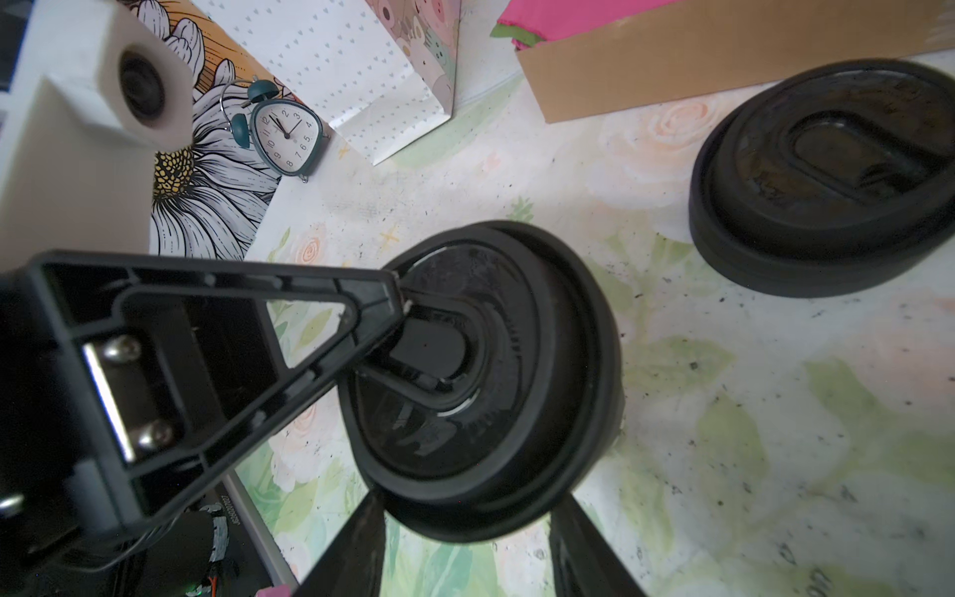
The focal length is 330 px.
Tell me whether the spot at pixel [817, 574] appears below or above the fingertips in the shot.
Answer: below
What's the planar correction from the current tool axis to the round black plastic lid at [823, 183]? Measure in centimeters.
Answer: right by 13.4; up by 7.2
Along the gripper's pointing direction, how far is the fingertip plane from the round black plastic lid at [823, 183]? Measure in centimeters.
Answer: 7.2
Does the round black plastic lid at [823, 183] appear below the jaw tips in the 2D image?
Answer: no
